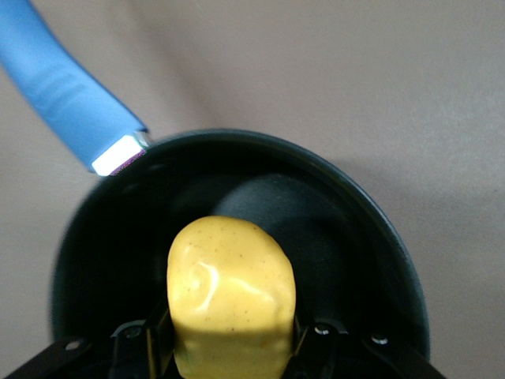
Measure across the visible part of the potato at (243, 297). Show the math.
Real size ≈ 5.2 cm
Opposite edges: (167, 297), (295, 297)
Size in the image = 295 - 167 = 128 px
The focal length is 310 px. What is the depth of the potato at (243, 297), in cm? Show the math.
Depth = focal length × real size / size in the image = 310 × 5.2 / 128 = 12.6 cm
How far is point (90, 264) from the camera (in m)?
0.158
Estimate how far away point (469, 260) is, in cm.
18.2
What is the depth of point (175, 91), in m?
0.220
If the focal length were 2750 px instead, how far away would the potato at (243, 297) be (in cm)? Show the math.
Depth = focal length × real size / size in the image = 2750 × 5.2 / 128 = 111.7 cm
